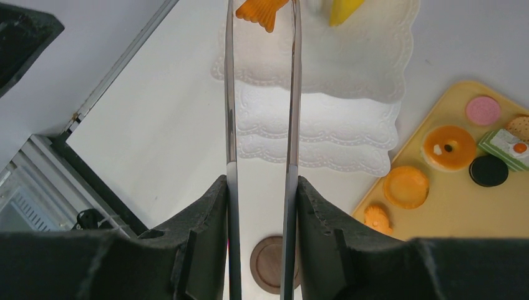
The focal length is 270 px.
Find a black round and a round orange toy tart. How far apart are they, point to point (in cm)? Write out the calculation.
Black round: at (487, 170), depth ~ 38.9 cm
Round orange toy tart: at (448, 149), depth ~ 39.1 cm
Offset in the image plane ~ 6.4 cm
Depth offset = 39.1 - 38.9 = 0.2 cm
Distance = sqrt(offset in the image plane**2 + depth offset**2) = sqrt(6.4**2 + 0.2**2) = 6.4 cm
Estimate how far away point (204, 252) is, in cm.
7.3
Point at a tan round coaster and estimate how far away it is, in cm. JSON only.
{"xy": [265, 259], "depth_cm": 43.4}
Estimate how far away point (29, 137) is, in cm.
55.2
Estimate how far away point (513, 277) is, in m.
0.032
